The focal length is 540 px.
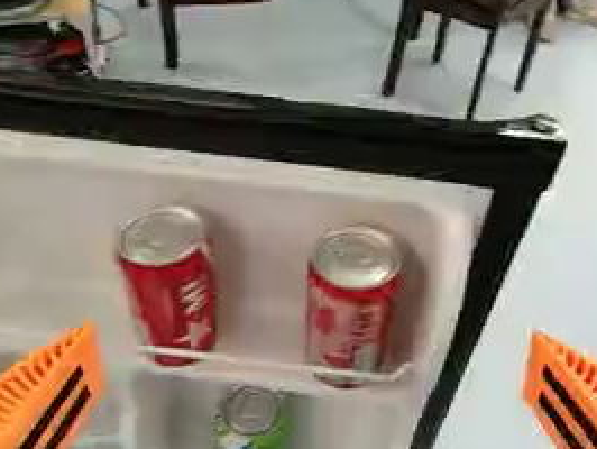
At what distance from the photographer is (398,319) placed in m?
0.344

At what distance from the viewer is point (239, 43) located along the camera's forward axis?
2355 mm

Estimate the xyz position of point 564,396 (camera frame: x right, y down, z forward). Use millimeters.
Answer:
(78, 50, 153)

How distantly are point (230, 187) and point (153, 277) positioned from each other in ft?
0.230

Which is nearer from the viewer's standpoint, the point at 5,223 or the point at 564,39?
the point at 5,223

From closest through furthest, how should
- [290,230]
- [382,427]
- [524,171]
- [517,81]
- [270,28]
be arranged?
[524,171], [290,230], [382,427], [517,81], [270,28]

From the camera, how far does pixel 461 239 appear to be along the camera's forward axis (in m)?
0.299

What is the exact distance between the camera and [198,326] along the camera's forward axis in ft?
1.163

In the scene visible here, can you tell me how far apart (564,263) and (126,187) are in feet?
4.302

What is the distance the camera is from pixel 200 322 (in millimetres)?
354

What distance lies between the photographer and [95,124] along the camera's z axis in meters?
0.316

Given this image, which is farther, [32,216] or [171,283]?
[32,216]

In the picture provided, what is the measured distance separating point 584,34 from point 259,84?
173.1cm

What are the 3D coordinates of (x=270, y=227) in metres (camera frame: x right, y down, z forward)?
(-0.017, 0.002, 0.346)

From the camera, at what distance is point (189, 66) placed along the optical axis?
2.162 m

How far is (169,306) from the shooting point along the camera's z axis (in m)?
0.331

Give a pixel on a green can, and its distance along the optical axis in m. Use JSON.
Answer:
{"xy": [252, 438], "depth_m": 0.429}

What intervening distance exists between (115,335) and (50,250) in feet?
0.257
